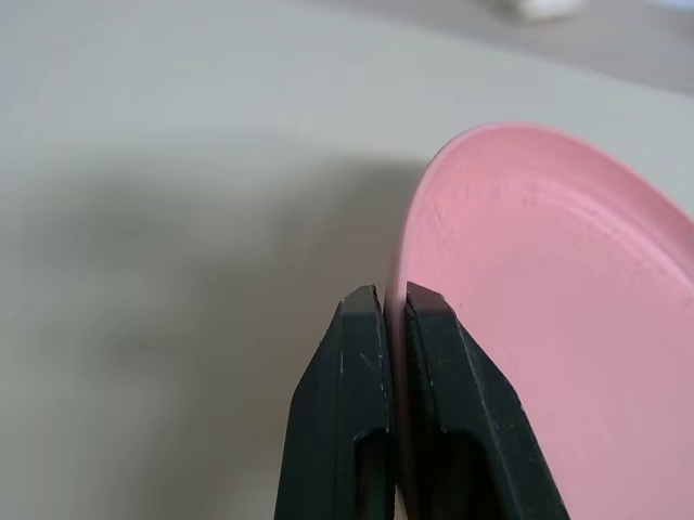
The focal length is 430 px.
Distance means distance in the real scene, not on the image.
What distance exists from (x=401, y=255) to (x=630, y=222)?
0.518 ft

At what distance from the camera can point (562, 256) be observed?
0.171m

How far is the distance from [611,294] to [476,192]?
0.076 m

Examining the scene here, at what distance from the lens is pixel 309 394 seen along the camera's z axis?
6.5 cm

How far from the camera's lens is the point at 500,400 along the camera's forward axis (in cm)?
6.4

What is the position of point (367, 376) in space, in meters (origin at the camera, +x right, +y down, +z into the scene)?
(0.003, 0.018, 0.066)

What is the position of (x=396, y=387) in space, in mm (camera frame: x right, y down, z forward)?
(9, 22, 76)

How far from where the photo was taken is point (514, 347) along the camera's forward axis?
0.135 metres

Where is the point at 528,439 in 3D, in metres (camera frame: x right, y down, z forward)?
(0.026, 0.025, 0.060)

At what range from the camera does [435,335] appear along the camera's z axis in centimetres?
7.3

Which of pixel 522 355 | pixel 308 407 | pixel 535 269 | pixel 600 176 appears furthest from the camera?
pixel 600 176

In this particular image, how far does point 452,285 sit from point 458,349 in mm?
66

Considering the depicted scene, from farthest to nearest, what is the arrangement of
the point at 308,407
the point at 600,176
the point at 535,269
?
the point at 600,176 > the point at 535,269 > the point at 308,407

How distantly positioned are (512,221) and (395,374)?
10.7cm

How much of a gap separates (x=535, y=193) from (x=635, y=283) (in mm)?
64

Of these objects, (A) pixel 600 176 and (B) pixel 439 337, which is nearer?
(B) pixel 439 337

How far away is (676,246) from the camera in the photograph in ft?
0.645

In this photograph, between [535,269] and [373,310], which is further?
[535,269]

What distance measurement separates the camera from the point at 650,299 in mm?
186

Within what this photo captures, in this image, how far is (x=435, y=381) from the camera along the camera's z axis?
0.213ft

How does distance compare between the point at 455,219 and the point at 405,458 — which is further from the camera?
the point at 455,219

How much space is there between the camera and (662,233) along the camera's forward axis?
19.6 cm
